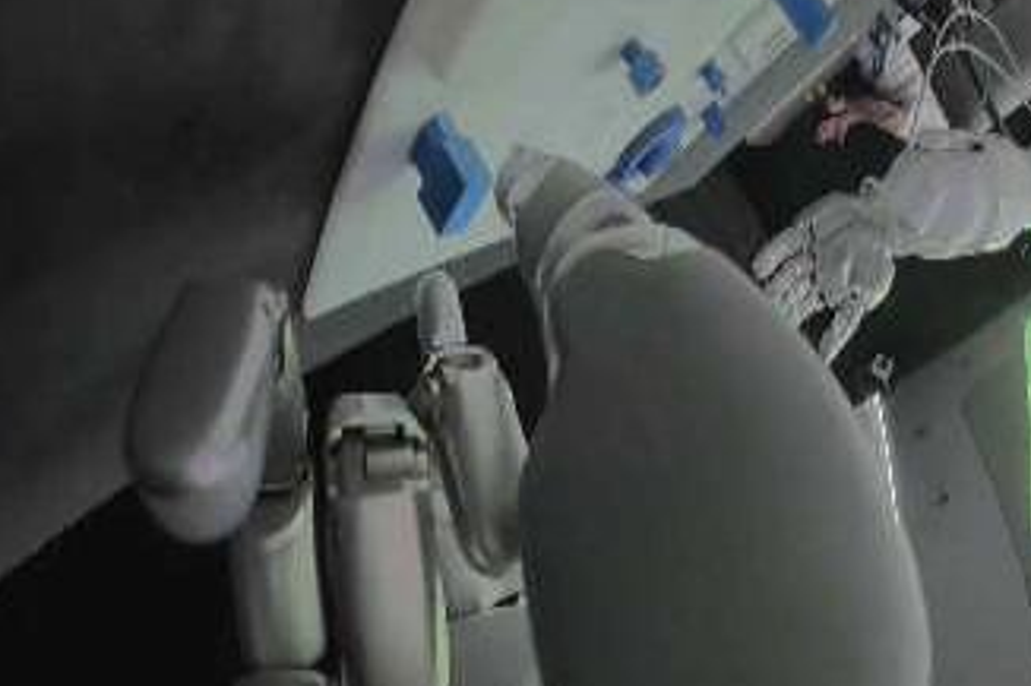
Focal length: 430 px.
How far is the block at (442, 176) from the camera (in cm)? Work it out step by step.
Physical size ≈ 2.1 cm
Endpoints: (418, 189), (483, 156)
Size in the image = √((483 - 418)² + (189 - 156)²) = 73 px
Distance from the camera = focal length × physical size / size in the image = 430 × 2.1 / 73 = 12.4 cm
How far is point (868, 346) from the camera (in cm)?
257.7
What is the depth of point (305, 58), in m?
0.076
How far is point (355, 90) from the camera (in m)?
0.094
